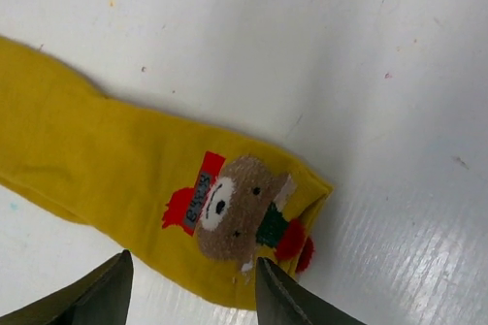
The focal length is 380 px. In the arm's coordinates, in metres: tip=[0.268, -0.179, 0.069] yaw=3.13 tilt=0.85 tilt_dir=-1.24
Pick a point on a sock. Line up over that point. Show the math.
Sock: at (200, 198)
Spot straight below the gripper: (228, 247)
Offset right in the picture ≈ -0.015 m
Offset up in the picture ≈ 0.024 m
Picture right, in the arm's axes = (cos(yaw), sin(yaw)) = (cos(3.13), sin(3.13)) = (-1.000, 0.012)
Picture up, in the arm's axes = (-sin(yaw), cos(yaw)) = (-0.012, -1.000)
Move = offset right · picture right + offset up · picture up = -0.015 · (-1.000, 0.012) + 0.024 · (-0.012, -1.000) = (0.015, -0.024) m
New position = tip + move = (0.268, -0.179) + (0.015, -0.024) = (0.283, -0.203) m
Length of the move = √(0.015² + (-0.024)²) = 0.028 m
Lined up already (within 0.02 m)? 0.028 ≥ 0.02, so no
